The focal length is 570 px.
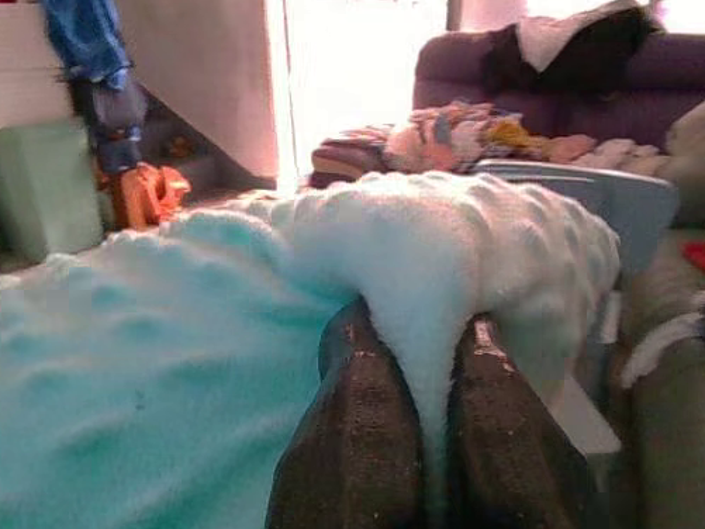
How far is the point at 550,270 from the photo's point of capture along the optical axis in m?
0.117

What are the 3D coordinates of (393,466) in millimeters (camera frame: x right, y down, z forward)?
(4, 21, 60)

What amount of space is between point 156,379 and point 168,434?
0.012 m

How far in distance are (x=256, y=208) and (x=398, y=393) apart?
0.090m

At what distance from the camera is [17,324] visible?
0.127m

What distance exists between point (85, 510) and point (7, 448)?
0.063 feet

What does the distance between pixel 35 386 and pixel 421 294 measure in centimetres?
7.3

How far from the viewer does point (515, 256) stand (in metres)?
0.107

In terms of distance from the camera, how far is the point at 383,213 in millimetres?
99

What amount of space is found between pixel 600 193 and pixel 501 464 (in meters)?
1.085

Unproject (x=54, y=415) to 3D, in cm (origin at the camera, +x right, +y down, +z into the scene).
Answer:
(-5.0, 2.6, 9.6)

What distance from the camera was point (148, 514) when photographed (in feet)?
0.275

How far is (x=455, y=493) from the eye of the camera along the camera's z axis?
0.205 feet

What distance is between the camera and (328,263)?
106 mm

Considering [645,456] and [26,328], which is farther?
[645,456]

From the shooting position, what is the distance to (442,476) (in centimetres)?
6.6

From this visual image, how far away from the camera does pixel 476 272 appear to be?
8.8cm

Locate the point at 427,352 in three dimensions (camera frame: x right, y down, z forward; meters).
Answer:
(0.010, 0.012, 0.075)

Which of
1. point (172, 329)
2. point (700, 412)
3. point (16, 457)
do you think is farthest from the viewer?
point (700, 412)

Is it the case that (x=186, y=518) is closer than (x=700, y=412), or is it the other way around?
(x=186, y=518)

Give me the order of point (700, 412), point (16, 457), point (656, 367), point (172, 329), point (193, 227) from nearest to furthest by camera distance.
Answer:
point (16, 457) < point (172, 329) < point (193, 227) < point (700, 412) < point (656, 367)

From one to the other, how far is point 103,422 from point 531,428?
2.71 inches

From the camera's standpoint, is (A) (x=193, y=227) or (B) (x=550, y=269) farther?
(A) (x=193, y=227)
